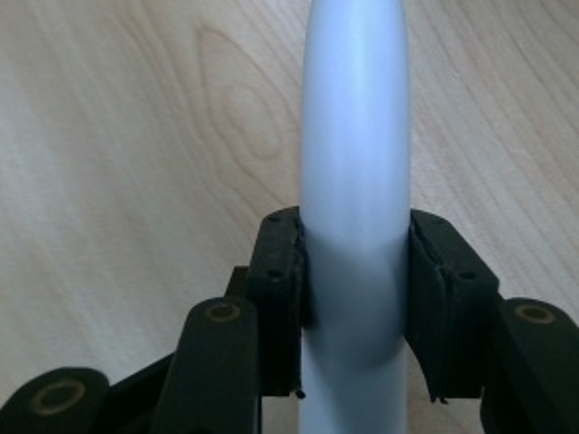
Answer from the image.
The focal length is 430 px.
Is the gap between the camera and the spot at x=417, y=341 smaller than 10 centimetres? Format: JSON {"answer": true}
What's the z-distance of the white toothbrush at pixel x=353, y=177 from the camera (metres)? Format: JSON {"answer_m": 0.086}
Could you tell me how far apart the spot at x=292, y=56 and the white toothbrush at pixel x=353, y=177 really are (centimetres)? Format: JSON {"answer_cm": 5.8}
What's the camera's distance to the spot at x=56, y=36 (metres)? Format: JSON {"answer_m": 0.135}
